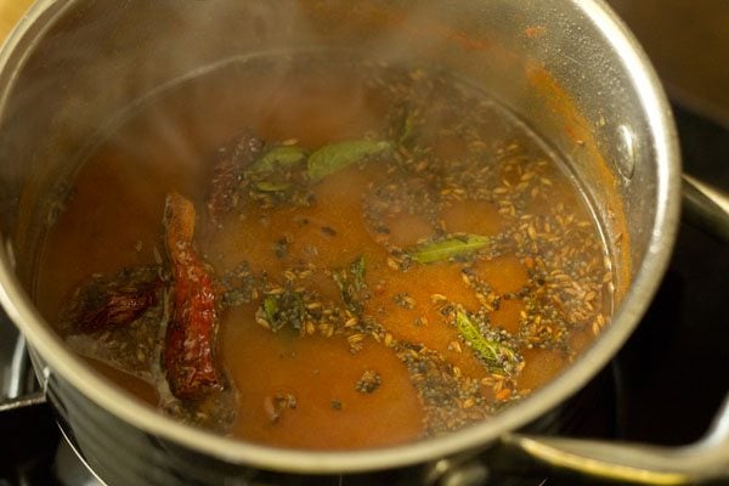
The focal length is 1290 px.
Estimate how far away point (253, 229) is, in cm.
36.9
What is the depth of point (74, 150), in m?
0.39
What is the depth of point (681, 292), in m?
0.39
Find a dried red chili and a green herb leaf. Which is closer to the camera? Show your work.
Dried red chili: at (188, 310), depth ≈ 34.3 cm
Green herb leaf: at (343, 156), depth ≈ 38.8 cm
Comparison: 34.3 < 38.8
Closer: dried red chili
